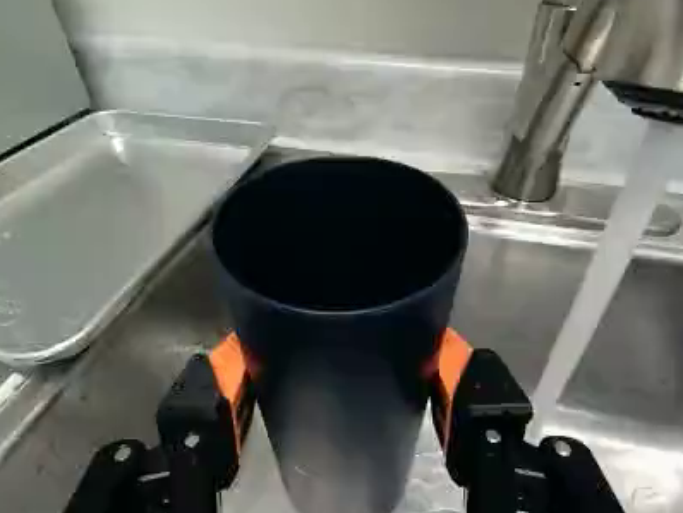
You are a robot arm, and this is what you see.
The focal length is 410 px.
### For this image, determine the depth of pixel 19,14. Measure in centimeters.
Estimated at 38.7 centimeters.

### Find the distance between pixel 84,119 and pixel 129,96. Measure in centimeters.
The distance is about 6.0 centimeters.

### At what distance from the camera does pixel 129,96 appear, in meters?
0.505 meters.

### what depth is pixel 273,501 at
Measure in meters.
It's about 0.377 meters away.

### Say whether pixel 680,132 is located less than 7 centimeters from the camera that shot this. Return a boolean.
false

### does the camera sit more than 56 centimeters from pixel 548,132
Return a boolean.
false

